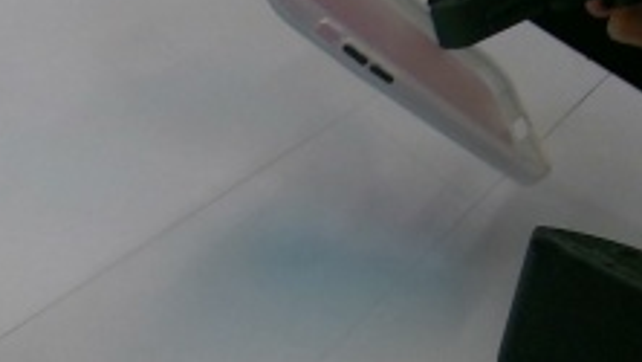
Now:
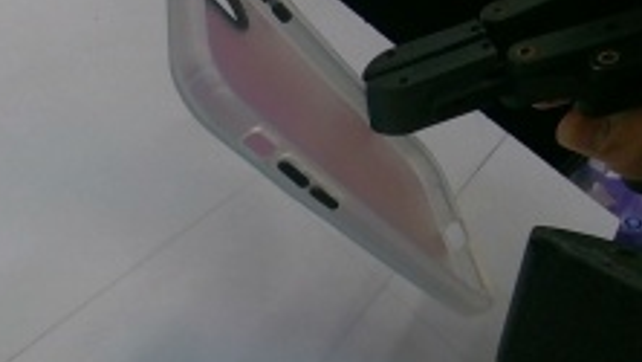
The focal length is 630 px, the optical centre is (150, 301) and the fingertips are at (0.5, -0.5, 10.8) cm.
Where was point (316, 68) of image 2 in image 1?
out of view
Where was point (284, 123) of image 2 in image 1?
[351, 22]
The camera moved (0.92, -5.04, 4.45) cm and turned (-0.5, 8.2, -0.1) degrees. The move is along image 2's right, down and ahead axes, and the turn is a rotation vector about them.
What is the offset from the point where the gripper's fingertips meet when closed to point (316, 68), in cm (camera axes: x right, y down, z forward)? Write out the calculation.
Same point in image 1: out of view, so can't triangulate
Estimated depth ~ 21.0 cm
Right of the camera = (x - centre x) * depth / focal length = (316 - 150) * 21.0 / 630 = 5.5 cm
Down from the camera = (y - centre y) * depth / focal length = (68 - 301) * 21.0 / 630 = -7.8 cm
Offset = (right, down, depth) - fingertips = (5.5, -7.8, 21.0) - (0.5, -0.5, 10.8) = (5.0, -7.3, 10.2) cm
Would closing now pinch that exact spot? no
